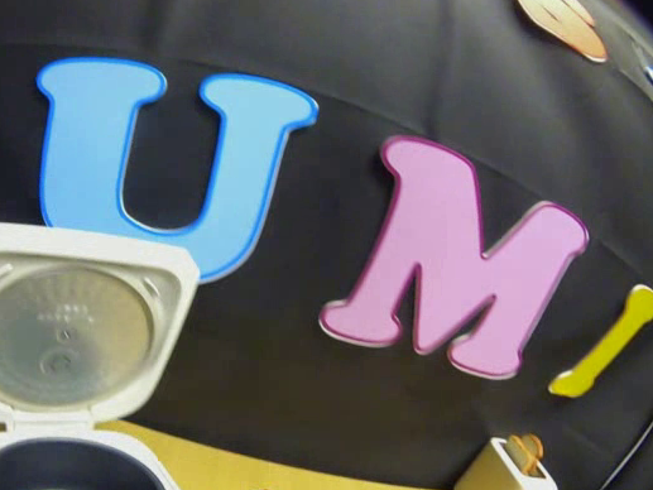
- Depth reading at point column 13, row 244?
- about 24.7 cm
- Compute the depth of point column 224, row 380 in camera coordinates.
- about 54.5 cm
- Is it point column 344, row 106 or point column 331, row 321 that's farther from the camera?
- point column 331, row 321
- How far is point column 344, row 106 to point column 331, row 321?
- about 30.1 cm
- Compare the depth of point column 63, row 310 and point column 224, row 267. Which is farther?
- point column 224, row 267
